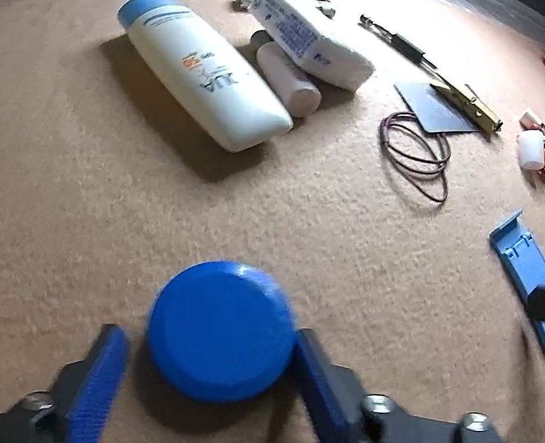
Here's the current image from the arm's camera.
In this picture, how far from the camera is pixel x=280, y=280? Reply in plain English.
Measured from the camera, pixel x=280, y=280 is 5.5 inches away.
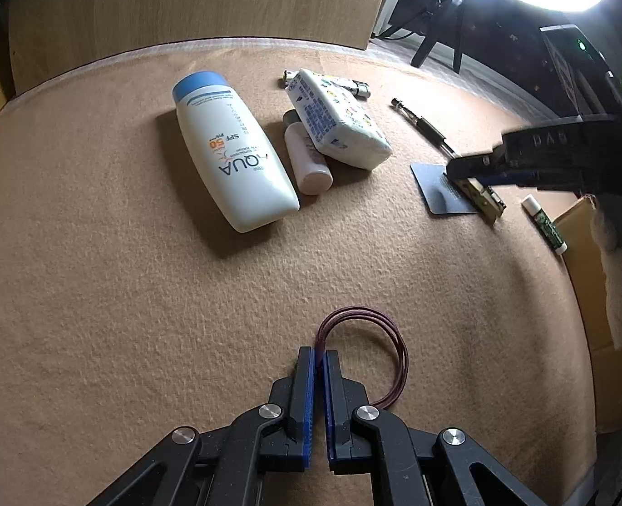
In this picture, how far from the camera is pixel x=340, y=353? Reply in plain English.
Measured from the camera, pixel x=340, y=353 is 5.0 inches away.
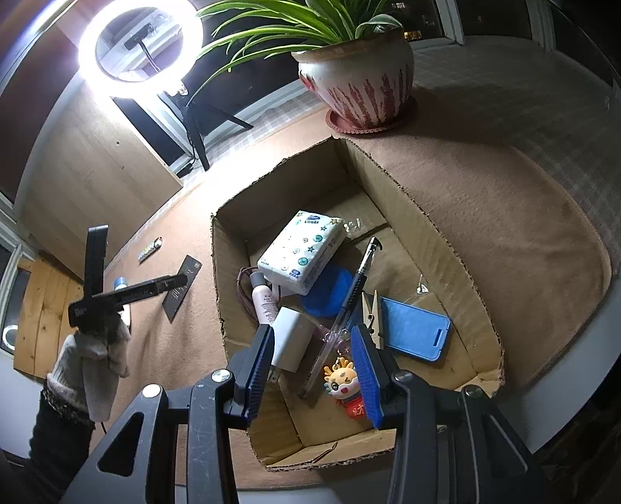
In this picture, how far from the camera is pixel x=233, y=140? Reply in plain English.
Measured from the camera, pixel x=233, y=140 is 19.4 inches away.
